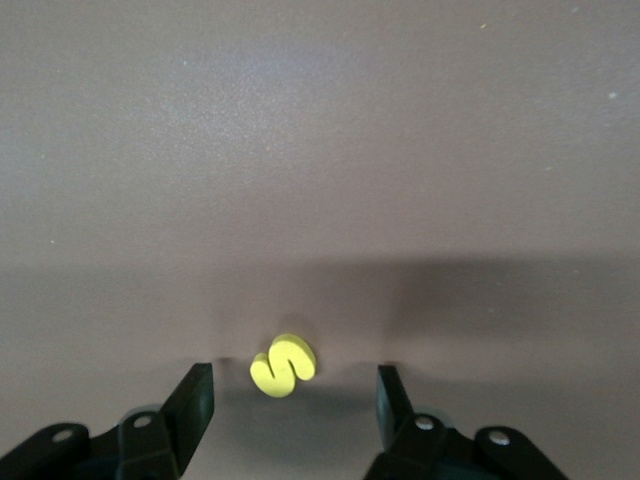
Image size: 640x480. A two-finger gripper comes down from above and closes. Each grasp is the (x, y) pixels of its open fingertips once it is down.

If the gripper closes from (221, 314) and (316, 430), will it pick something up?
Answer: Yes

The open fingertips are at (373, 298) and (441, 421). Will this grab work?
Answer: No

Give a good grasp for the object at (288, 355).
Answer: [[250, 322], [316, 402]]

